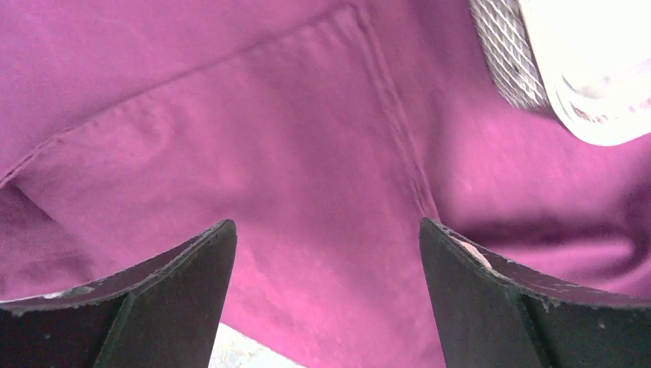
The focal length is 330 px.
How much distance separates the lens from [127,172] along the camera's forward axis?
0.735ft

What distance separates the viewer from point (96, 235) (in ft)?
0.783

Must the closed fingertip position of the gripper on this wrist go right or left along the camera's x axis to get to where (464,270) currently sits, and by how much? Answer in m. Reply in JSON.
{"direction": "right", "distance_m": 0.042}

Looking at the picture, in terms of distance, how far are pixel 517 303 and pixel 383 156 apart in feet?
0.497

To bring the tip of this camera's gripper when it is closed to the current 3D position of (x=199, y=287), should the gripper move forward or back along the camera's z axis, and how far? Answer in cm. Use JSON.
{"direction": "back", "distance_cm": 4.3}

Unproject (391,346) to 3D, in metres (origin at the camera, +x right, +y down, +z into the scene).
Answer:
(0.049, 0.129, 0.263)

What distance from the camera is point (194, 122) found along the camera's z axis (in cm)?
21.3

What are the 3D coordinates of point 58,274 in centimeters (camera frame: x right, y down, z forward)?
(-20.5, 6.7, 24.7)

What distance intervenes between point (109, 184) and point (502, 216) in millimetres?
272

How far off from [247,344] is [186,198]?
130 mm

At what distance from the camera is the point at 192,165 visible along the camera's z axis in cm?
22.1

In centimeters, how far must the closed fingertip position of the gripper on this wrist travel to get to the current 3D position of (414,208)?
9.2

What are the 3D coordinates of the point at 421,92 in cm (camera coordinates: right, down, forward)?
(5.6, -5.8, 20.6)

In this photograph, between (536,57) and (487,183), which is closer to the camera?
(536,57)

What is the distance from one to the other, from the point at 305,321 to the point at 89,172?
0.615 feet

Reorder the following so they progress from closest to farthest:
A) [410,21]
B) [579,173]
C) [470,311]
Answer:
[470,311] → [410,21] → [579,173]

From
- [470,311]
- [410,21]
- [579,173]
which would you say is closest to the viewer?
[470,311]

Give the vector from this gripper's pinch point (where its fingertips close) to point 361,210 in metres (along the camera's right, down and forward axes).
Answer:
(0.023, -0.001, 0.076)

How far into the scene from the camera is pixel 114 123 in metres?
0.215

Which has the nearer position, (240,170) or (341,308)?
(240,170)

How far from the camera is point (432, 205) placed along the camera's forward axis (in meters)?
0.224

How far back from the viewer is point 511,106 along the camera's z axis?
0.673 ft

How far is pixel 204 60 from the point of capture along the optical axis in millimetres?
202

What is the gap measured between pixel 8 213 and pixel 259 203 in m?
0.181

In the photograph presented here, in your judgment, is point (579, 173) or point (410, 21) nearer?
point (410, 21)

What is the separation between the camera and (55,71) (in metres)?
0.206

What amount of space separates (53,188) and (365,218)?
21.8 centimetres
